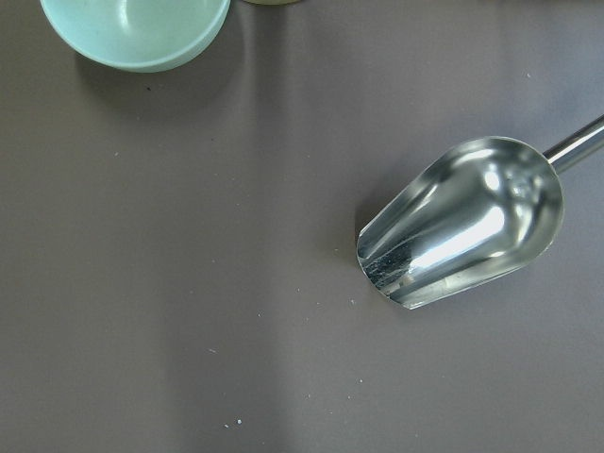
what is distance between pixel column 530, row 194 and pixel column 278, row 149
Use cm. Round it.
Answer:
It comes to 19 cm.
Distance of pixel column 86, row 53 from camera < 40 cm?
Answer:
yep
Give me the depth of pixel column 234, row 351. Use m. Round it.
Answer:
0.35 m or so.
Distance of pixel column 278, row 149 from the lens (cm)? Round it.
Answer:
The depth is 35 cm.
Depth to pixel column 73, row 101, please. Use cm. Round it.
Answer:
35 cm from the camera.
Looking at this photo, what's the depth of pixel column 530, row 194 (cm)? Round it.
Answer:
It's 31 cm away.
